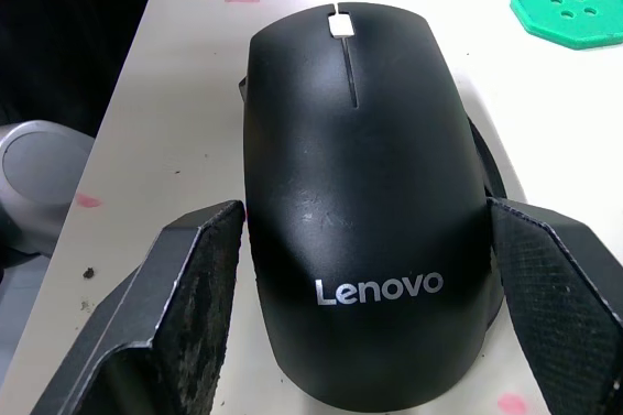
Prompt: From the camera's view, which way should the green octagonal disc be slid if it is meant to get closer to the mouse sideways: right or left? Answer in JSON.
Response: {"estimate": "left"}

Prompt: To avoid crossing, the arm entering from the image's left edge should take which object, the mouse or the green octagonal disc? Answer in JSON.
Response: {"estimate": "the mouse"}

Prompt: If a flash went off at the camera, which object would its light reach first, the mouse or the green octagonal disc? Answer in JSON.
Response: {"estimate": "the mouse"}

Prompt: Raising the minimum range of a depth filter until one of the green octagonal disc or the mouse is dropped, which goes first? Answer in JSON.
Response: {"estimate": "the mouse"}

